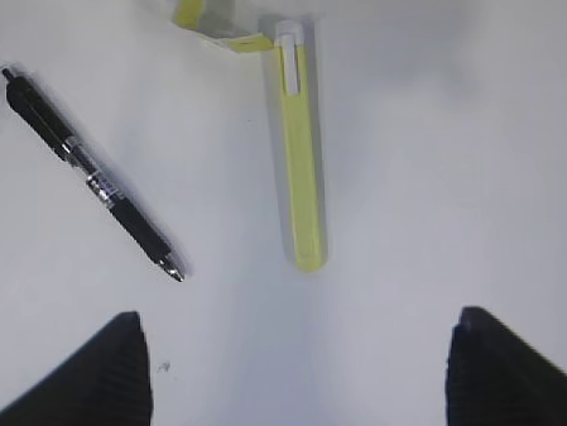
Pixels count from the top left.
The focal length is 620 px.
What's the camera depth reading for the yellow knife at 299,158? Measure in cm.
31.5

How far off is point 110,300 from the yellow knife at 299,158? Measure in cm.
13.5

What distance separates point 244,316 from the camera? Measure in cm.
34.1

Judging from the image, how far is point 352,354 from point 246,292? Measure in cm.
6.6

